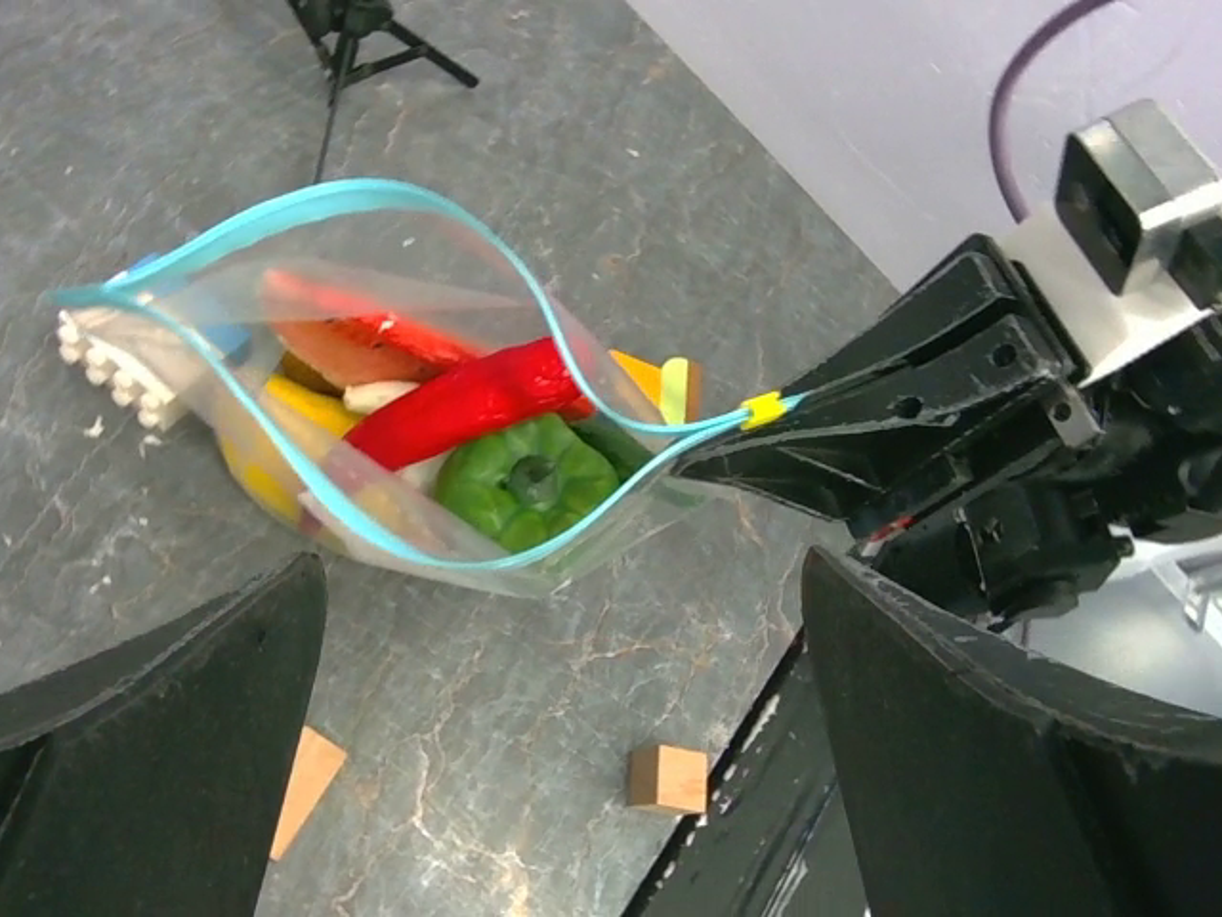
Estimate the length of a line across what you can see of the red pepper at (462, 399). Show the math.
True size: about 2.9 cm
Opposite edges: (453, 367), (473, 438)
Size in the image = sqrt((473 - 453)^2 + (438 - 367)^2) = 74 px
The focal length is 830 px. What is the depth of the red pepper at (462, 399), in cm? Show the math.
Distance = focal length * true size / size in the image = 830 * 2.9 / 74 = 32.5 cm
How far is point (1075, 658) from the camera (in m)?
0.648
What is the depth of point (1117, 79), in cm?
60.2
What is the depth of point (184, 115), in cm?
48.8
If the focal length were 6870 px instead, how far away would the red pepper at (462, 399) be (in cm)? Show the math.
Distance = focal length * true size / size in the image = 6870 * 2.9 / 74 = 269.2 cm
